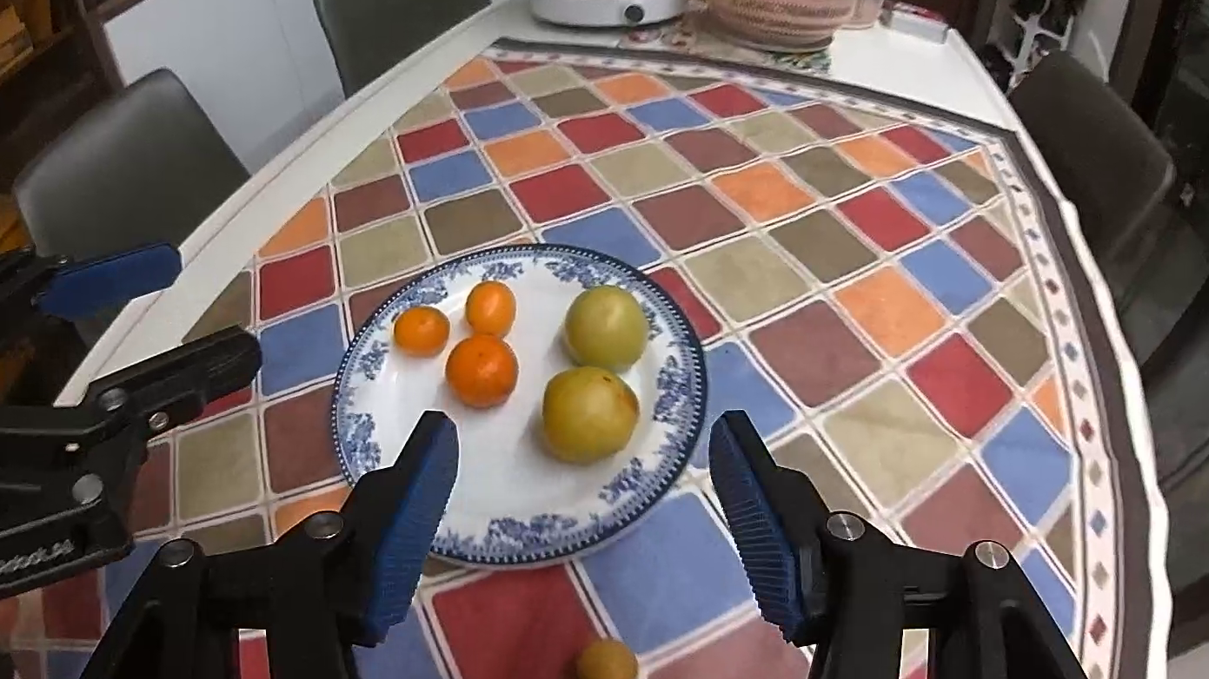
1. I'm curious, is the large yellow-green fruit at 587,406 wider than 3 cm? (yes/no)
Yes.
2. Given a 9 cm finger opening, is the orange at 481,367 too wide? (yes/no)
No.
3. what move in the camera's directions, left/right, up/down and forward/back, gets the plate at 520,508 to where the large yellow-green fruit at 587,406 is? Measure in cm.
3.3 to the right; 5.4 up; 0.1 back
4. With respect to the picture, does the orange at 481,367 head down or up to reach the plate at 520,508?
down
